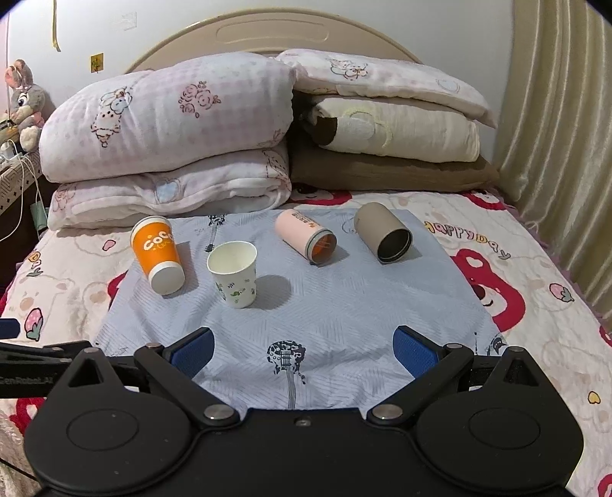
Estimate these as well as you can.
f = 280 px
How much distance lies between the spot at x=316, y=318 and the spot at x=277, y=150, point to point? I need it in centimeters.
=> roughly 44.1 cm
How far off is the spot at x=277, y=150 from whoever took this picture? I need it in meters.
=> roughly 0.650 m
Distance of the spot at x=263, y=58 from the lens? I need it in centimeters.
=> roughly 47.6 cm
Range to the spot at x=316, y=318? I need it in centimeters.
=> roughly 39.9 cm
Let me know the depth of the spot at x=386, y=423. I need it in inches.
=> roughly 2.1 in
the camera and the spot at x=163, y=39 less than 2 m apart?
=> yes
